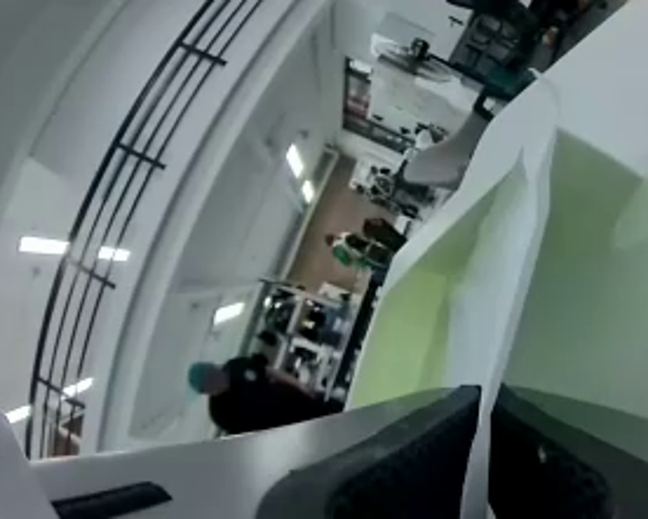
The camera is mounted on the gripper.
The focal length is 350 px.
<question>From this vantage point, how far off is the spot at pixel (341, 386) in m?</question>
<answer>1.69 meters</answer>
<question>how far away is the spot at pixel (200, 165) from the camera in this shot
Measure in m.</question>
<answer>3.61 meters</answer>
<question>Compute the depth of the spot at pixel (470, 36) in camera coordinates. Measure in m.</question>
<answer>3.10 meters</answer>
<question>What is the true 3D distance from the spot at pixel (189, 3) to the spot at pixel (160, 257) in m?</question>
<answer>2.94 meters</answer>
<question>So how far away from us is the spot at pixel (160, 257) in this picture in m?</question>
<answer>3.60 meters</answer>
